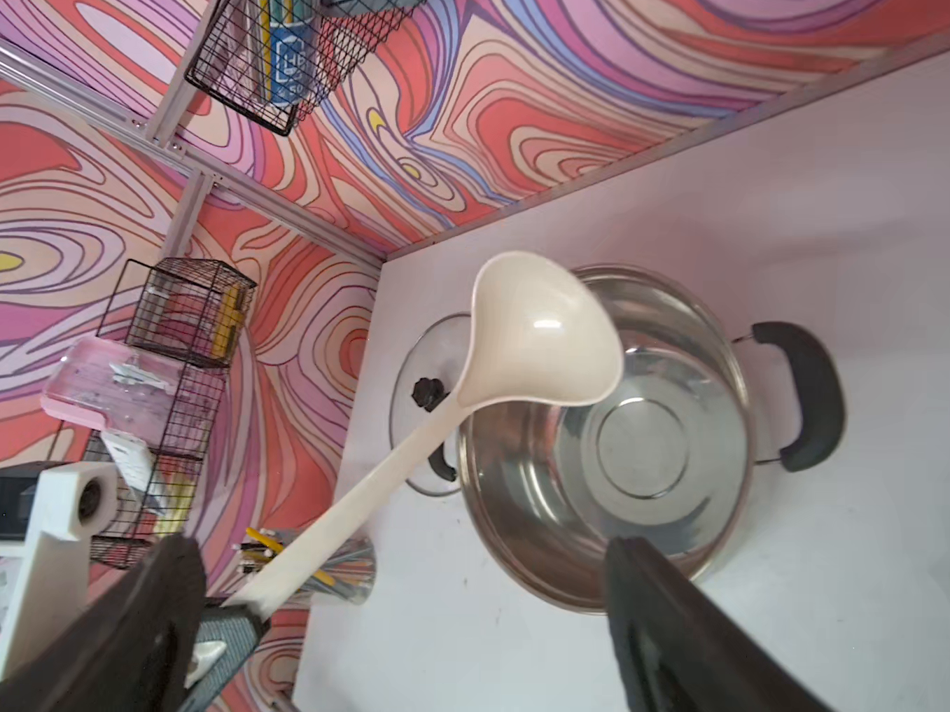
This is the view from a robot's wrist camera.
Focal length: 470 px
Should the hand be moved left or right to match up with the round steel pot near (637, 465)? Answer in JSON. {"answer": "right"}
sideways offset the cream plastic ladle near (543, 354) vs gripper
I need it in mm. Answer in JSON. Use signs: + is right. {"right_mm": 75}
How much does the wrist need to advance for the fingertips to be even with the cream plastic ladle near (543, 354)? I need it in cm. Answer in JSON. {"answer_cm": 16.7}
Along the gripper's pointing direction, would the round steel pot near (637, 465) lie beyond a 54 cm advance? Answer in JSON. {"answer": false}
